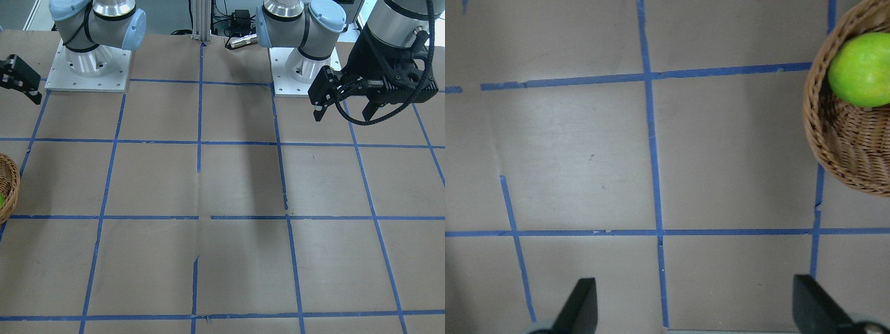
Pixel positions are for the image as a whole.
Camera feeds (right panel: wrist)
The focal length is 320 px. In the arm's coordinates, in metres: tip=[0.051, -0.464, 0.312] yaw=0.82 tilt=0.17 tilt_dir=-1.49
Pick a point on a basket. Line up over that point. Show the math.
Basket: at (854, 153)
Where the gripper would land: (702, 155)
Offset right in the picture ~ 0.198 m
Offset up in the picture ~ 0.008 m
Picture right, in the arm's axes = (cos(yaw), sin(yaw)) = (cos(0.82), sin(0.82)) = (0.682, 0.731)
Picture up, in the arm's axes = (-sin(yaw), cos(yaw)) = (-0.731, 0.682)
Move = offset right * picture right + offset up * picture up = 0.198 * (0.682, 0.731) + 0.008 * (-0.731, 0.682) = (0.129, 0.150) m
New position = tip + move = (0.051, -0.464) + (0.129, 0.150) = (0.180, -0.314) m
Distance to move = sqrt(0.129**2 + 0.150**2) = 0.198 m
Lined up before moving (within 0.02 m)? 0.198 >= 0.02, so no
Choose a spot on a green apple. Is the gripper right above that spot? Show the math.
Green apple: at (865, 69)
Where the gripper would land: (702, 155)
Offset right in the picture ~ 0.172 m
Offset up in the picture ~ 0.111 m
Picture right, in the arm's axes = (cos(yaw), sin(yaw)) = (cos(0.82), sin(0.82)) = (0.682, 0.731)
Picture up, in the arm's axes = (-sin(yaw), cos(yaw)) = (-0.731, 0.682)
Move = offset right * picture right + offset up * picture up = 0.172 * (0.682, 0.731) + 0.111 * (-0.731, 0.682) = (0.036, 0.201) m
New position = tip + move = (0.051, -0.464) + (0.036, 0.201) = (0.087, -0.263) m
Distance to move = sqrt(0.036**2 + 0.201**2) = 0.204 m
Lined up (within 0.02 m)? 0.204 >= 0.02, so no
